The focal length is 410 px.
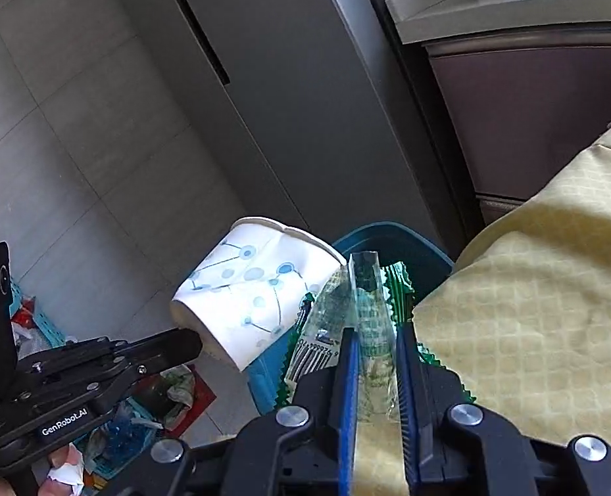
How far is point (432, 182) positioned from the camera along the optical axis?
730mm

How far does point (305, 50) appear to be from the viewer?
663mm

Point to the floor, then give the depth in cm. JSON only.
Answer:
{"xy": [231, 406], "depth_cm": 138.3}

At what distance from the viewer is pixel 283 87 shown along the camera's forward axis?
79.3 cm

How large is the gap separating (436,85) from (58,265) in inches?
49.48

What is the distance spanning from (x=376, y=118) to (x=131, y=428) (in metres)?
1.187

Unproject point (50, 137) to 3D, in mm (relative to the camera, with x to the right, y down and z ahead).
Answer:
(-857, -348, 1105)

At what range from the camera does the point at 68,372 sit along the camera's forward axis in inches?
8.37

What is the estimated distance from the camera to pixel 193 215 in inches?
56.81

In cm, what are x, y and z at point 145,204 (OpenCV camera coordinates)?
(-56.6, -14.7, 134.1)

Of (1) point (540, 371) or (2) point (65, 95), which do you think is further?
(2) point (65, 95)

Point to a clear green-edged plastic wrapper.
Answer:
(365, 305)

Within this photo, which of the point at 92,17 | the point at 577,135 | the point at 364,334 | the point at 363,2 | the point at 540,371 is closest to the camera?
the point at 364,334

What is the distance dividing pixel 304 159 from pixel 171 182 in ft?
2.105

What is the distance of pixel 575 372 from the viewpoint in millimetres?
150

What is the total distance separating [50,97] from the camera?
42.27 inches

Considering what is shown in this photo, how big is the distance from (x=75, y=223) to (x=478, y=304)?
1.339 m

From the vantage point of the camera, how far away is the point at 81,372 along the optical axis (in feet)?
0.701

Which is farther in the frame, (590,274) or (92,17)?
(92,17)

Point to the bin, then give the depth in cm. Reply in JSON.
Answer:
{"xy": [404, 243], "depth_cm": 38.4}
